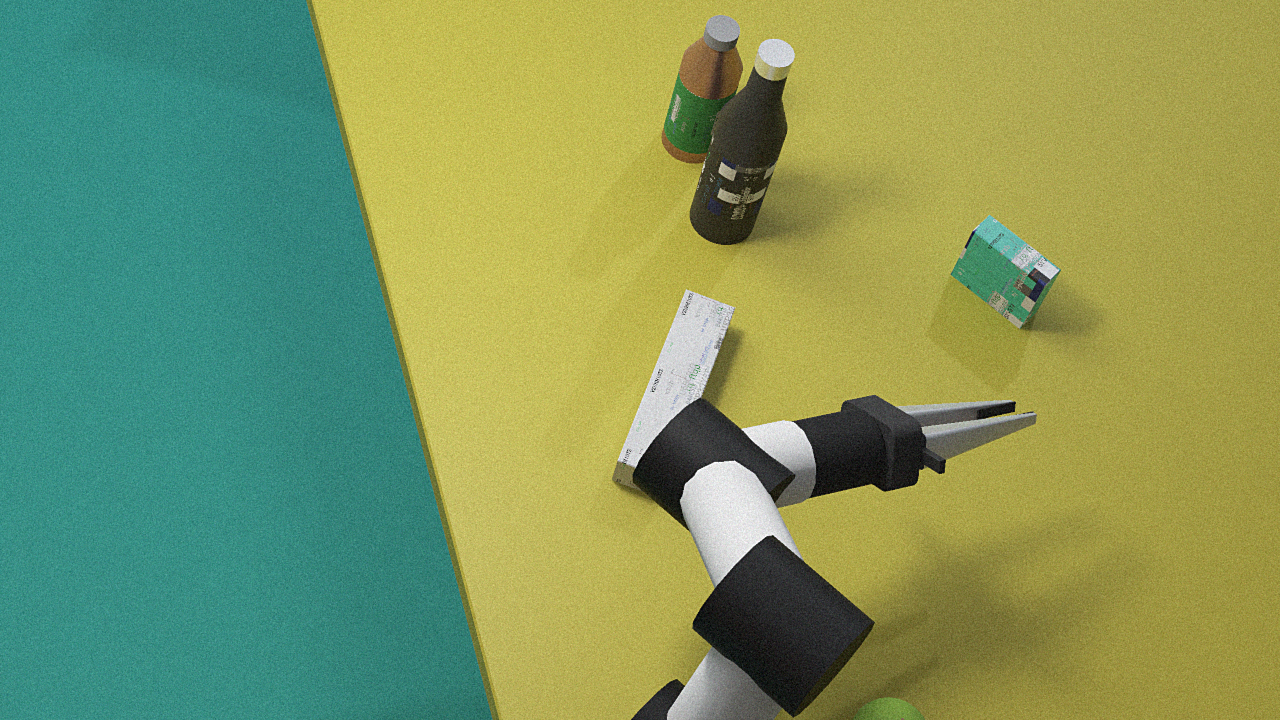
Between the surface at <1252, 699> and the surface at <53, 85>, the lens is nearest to the surface at <1252, 699>.
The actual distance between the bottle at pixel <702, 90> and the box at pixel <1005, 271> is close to 0.31 metres.
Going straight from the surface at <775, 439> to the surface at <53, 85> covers 1.74 metres.
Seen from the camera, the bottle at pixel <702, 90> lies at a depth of 1.82 metres.
